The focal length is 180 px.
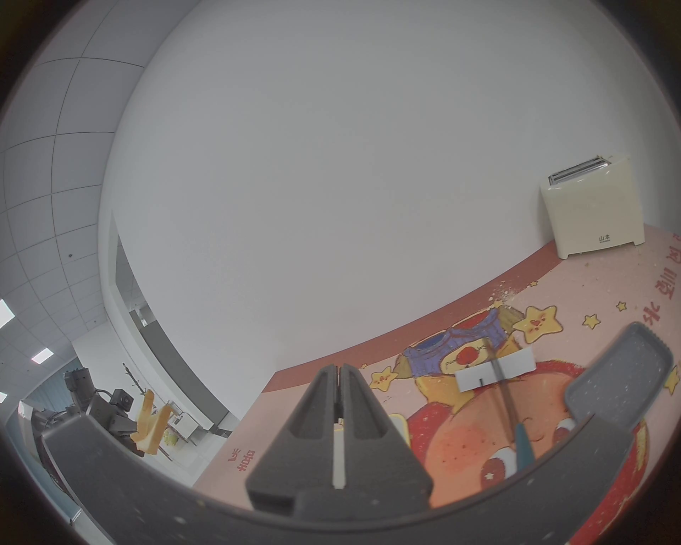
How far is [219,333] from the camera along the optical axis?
698mm

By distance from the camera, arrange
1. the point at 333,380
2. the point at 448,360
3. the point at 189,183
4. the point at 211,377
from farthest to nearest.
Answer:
the point at 211,377
the point at 189,183
the point at 448,360
the point at 333,380

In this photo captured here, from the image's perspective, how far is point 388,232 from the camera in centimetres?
40.0

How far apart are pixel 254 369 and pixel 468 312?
0.82 m

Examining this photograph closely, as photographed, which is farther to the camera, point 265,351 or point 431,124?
point 265,351

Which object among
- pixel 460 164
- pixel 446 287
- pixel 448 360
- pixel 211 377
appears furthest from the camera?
pixel 211 377

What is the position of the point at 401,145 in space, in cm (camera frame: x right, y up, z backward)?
(13.1, 27.3, -33.2)

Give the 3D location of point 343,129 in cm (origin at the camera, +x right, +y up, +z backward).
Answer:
(0.7, 32.5, -34.9)

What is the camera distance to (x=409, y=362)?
33.6 centimetres

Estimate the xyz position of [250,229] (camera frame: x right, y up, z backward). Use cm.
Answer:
(-25.5, 12.6, -48.8)

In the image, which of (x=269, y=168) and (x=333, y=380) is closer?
(x=333, y=380)

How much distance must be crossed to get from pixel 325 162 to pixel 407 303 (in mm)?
391

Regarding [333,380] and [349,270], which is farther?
[349,270]

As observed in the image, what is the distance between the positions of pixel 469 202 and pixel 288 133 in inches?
17.83

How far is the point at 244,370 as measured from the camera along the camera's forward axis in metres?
0.73

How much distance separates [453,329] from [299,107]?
61.9cm

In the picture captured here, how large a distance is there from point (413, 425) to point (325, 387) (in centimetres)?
24.6

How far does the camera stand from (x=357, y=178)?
37.9 centimetres

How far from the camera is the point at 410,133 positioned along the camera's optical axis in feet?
1.04

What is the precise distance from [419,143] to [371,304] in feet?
1.30

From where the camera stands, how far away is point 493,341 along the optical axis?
241 mm

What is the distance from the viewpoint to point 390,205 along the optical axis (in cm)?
38.0

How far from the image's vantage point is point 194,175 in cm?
48.0
